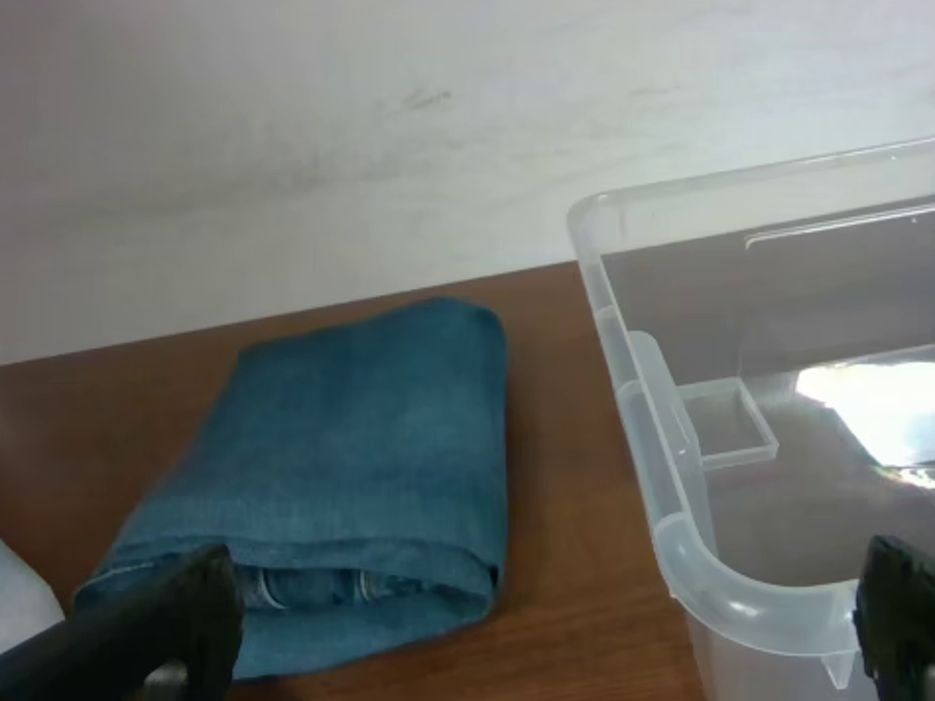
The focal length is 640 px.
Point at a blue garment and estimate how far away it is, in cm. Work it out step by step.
Position in the image: (337, 477)
Edge pixels: (109, 553), (503, 451)
Size in pixels = sqrt((503 - 109)^2 + (553 - 451)^2) = 407 px
Actual size ≈ 19.2 cm
Distance = focal length * actual size / size in pixels = 640 * 19.2 / 407 = 30.2 cm
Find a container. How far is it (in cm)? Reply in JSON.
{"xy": [888, 314], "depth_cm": 39.2}
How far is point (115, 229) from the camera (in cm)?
58.4
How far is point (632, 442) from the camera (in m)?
0.178
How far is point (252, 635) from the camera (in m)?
0.276
